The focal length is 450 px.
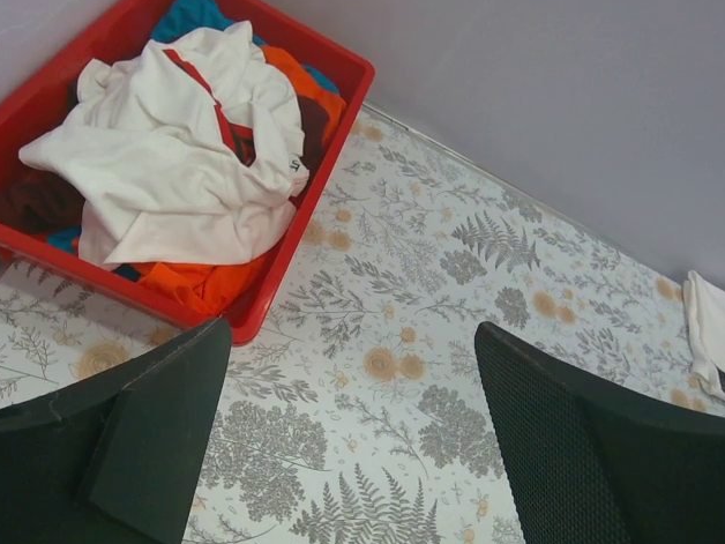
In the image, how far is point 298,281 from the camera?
519 mm

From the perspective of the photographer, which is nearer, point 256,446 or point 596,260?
point 256,446

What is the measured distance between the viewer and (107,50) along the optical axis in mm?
483

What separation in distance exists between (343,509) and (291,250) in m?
0.256

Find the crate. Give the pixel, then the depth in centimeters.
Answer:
(358, 81), 61.6 centimeters

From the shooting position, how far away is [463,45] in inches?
23.82

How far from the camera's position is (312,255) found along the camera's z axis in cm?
54.2

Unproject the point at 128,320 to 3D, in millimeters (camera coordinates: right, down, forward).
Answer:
(-225, 47, 429)

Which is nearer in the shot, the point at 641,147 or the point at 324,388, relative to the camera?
the point at 324,388

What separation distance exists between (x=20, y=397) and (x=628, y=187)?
824 millimetres

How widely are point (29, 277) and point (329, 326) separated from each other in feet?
0.972

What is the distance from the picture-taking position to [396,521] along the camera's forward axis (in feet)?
1.467

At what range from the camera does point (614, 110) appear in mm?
623

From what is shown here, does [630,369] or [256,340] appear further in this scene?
[630,369]

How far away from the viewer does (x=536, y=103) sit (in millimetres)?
645

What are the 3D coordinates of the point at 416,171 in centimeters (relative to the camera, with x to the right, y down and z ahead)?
(7.9, -14.8, 67.2)

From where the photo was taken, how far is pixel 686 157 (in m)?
0.652

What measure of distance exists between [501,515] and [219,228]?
16.91 inches
